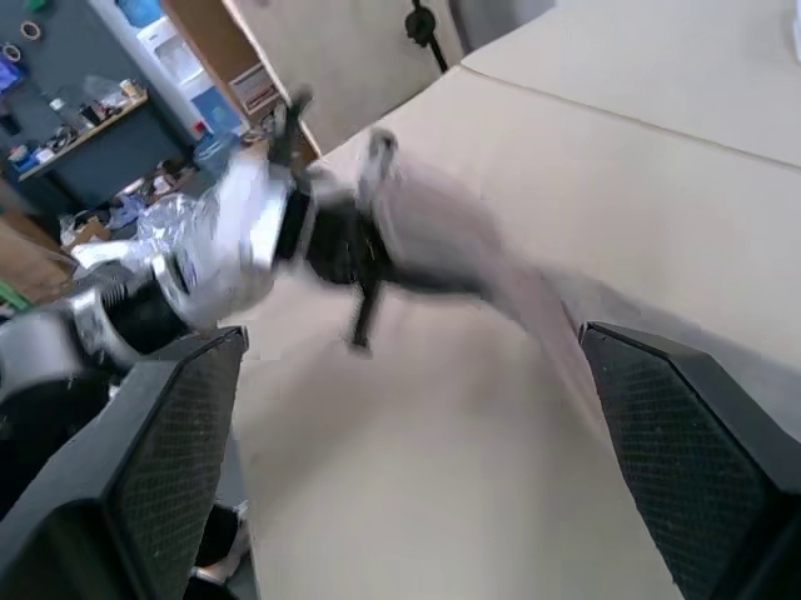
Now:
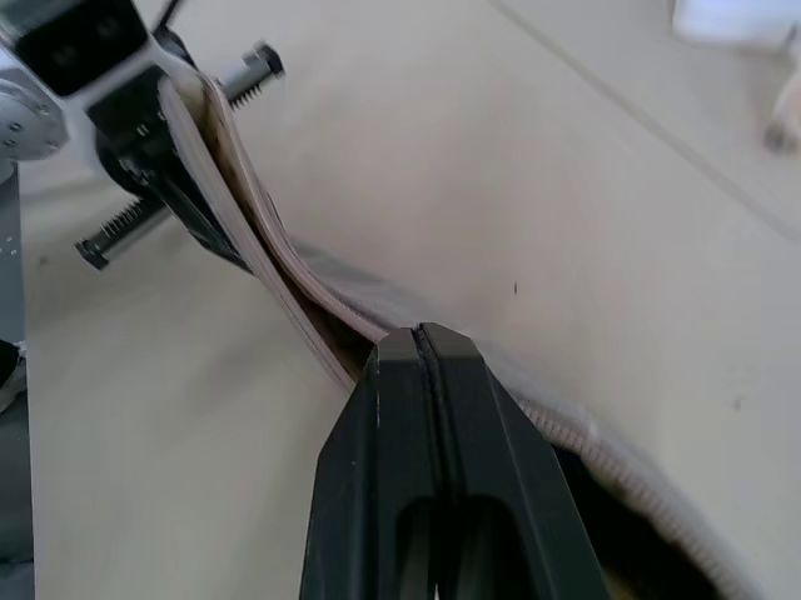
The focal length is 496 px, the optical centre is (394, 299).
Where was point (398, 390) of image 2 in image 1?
on the gripper
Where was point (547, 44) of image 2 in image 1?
[676, 123]
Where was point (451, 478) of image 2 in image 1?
on the gripper
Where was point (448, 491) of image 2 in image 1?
on the gripper
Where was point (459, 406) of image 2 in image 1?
on the gripper
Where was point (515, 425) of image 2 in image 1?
on the gripper
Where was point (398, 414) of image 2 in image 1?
on the gripper
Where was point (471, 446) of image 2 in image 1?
on the gripper
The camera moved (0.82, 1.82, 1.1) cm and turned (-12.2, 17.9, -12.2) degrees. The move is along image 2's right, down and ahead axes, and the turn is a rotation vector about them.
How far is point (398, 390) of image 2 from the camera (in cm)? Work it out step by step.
Match in image 1: it moves with the camera, so can't triangulate
Depth ≈ 7.0 cm
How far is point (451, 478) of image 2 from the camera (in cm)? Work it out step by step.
Match in image 1: it moves with the camera, so can't triangulate
Depth ≈ 5.9 cm
